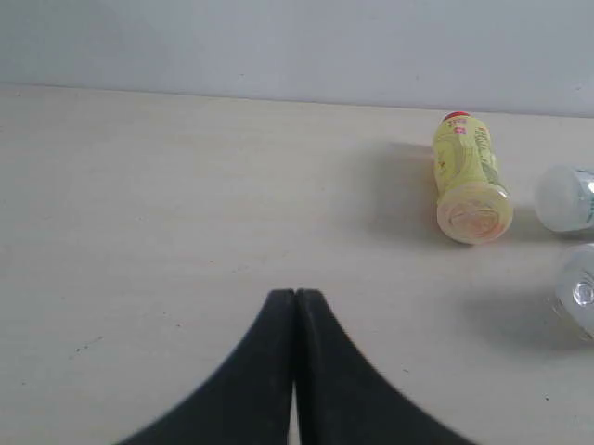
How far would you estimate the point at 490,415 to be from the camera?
28.3 centimetres

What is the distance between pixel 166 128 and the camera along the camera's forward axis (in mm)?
551

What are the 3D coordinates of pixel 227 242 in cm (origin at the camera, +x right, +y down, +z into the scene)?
(-5.8, 3.5, 39.3)

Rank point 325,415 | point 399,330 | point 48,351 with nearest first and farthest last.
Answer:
point 325,415 → point 48,351 → point 399,330

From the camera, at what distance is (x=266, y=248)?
39.0 cm

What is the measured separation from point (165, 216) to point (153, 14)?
29.9cm

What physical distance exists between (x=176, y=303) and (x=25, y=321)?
99mm

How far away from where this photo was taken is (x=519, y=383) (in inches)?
11.95

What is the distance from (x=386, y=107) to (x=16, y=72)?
0.505m

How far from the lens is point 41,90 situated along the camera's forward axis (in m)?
0.608

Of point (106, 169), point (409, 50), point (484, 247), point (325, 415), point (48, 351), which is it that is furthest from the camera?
point (409, 50)

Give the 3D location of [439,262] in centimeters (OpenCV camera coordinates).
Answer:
(12.4, 5.2, 39.4)

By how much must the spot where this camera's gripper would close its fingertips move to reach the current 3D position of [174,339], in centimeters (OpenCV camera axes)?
(-8.3, 6.1, 19.0)

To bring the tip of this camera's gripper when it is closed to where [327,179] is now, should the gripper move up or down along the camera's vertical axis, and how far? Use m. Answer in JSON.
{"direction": "up", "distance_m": 0.056}

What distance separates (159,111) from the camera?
587mm

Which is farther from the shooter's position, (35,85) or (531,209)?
(35,85)

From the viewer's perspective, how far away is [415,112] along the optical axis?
2.126 feet

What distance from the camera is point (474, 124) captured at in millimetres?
484

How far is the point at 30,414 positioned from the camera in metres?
0.262

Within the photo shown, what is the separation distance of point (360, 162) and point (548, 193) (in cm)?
19.0

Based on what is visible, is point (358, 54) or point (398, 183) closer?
point (398, 183)

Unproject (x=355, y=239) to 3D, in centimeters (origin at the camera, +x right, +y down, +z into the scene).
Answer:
(5.4, 3.4, 41.0)

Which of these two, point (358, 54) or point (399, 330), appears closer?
point (399, 330)

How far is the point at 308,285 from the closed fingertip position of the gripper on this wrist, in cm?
24.2

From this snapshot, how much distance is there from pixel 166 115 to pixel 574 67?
55.9 cm

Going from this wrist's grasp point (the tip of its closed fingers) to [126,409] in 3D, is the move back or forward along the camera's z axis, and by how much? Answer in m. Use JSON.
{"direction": "forward", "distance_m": 0.149}

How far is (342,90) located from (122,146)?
0.306 metres
